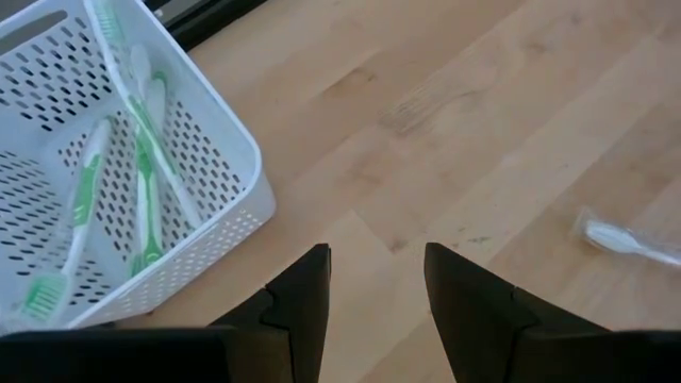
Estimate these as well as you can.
**If the toothbrush at x=50, y=288 had to be moved to sit on the centre marker, should it go right or left?**
right

**Would rotating the camera to the left push the toothbrush at x=50, y=288 further from the centre of view?**
no

